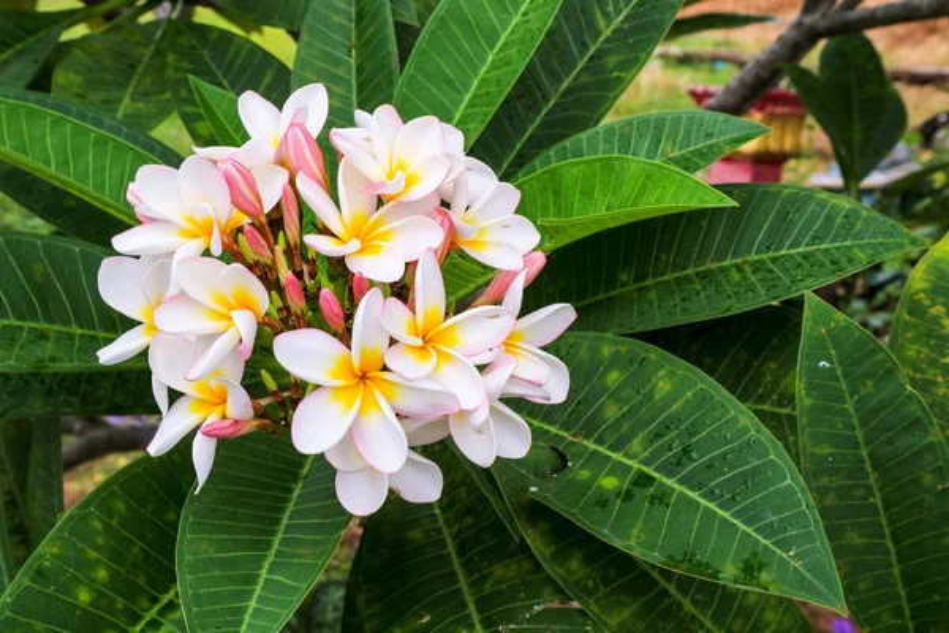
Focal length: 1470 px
> is the camera less than 29 centimetres away from the spot at x=393, y=249
no
> Tell me how far into the scene the green leaf at x=718, y=258 sits, measured from the camera.
That's 71.4 centimetres.
> Checking: how far is the tree branch at x=106, y=443 from my camera right now?
Looks like 108.6 centimetres.
